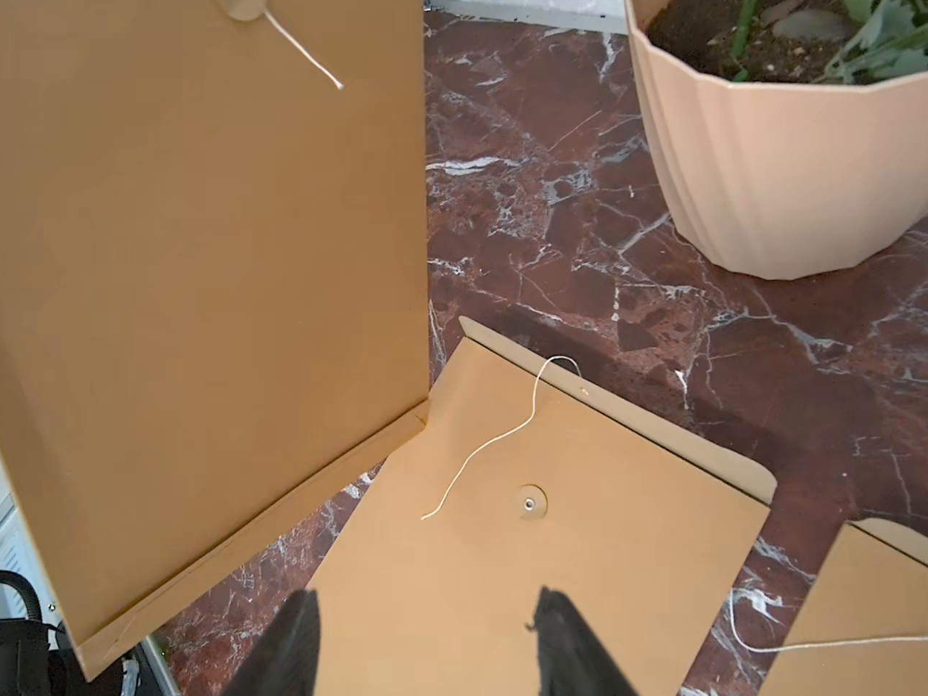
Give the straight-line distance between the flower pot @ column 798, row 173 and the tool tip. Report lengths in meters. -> around 0.262 m
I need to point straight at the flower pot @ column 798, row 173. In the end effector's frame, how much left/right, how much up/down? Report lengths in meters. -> right 0.181 m; up 0.046 m
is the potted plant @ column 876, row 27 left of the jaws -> no
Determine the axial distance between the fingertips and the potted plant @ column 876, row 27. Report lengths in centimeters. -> around 19.1 cm
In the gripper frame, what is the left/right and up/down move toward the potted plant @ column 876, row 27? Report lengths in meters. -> right 0.201 m; up 0.104 m
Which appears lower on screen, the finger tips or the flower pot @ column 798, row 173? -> the finger tips
